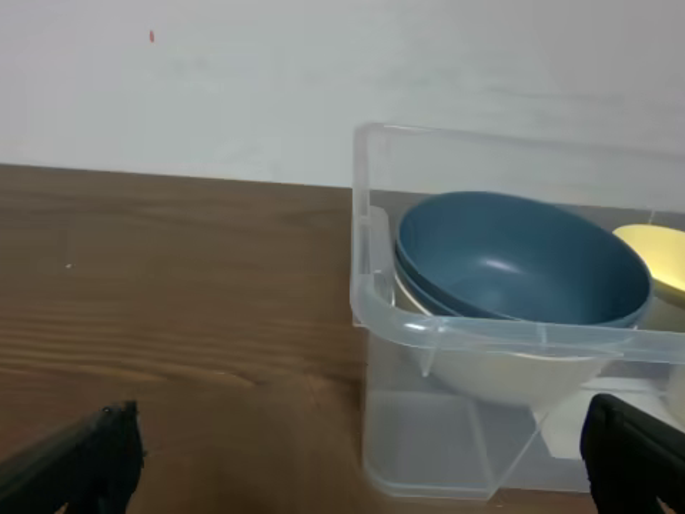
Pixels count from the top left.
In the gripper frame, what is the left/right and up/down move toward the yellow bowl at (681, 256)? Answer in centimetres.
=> It's 29 centimetres right and 11 centimetres down in the gripper's frame.
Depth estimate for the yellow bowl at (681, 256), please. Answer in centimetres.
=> It's 41 centimetres away.
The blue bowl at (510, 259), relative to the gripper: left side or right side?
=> For the blue bowl at (510, 259), it's right.
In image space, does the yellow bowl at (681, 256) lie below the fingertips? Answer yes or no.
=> No.
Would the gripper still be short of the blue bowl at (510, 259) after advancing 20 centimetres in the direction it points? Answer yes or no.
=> Yes
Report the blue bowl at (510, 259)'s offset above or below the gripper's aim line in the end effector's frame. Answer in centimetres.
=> The gripper's vertical error to the blue bowl at (510, 259), expressed in its own frame, is 9 centimetres down.
